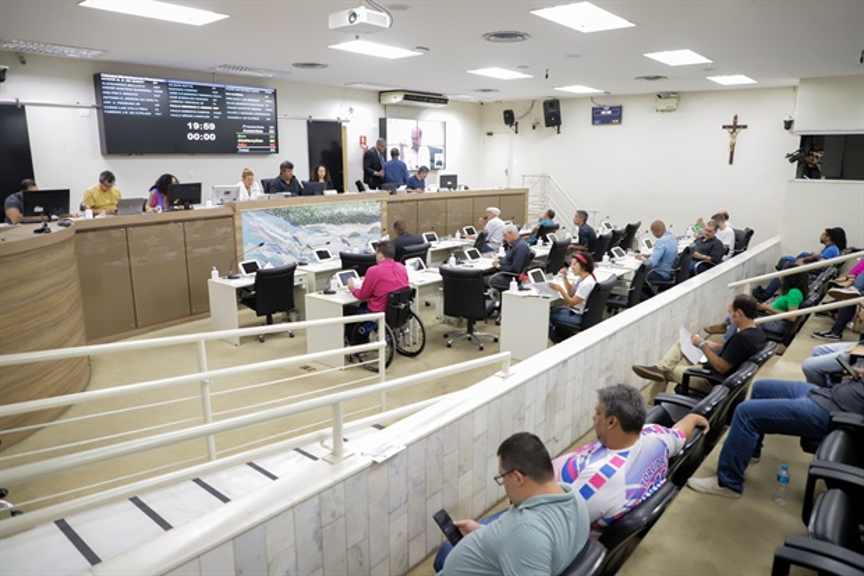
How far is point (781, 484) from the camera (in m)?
3.09
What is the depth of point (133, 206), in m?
6.70
